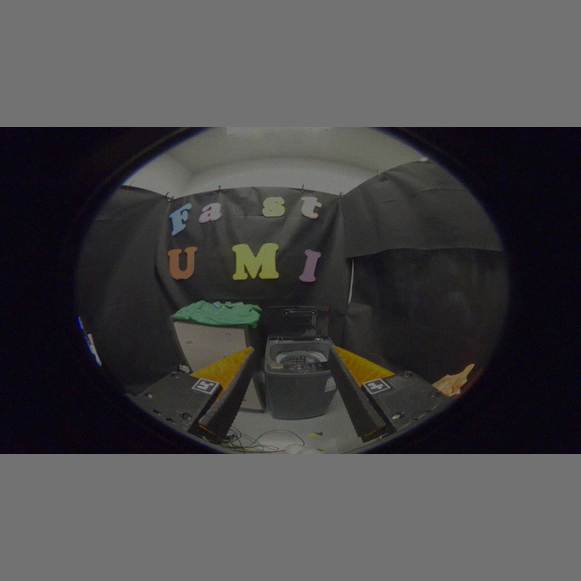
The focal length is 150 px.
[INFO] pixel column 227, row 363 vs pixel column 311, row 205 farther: pixel column 311, row 205
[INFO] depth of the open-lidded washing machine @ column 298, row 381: 54.2 cm
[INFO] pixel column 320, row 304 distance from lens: 120.3 cm
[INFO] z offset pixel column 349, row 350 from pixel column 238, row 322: 53.3 cm
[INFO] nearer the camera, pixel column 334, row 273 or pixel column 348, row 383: pixel column 348, row 383
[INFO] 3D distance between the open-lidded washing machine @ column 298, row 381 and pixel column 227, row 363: 59.4 cm
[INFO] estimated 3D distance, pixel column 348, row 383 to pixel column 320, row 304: 113.8 cm
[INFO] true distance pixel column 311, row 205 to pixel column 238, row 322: 121.2 cm
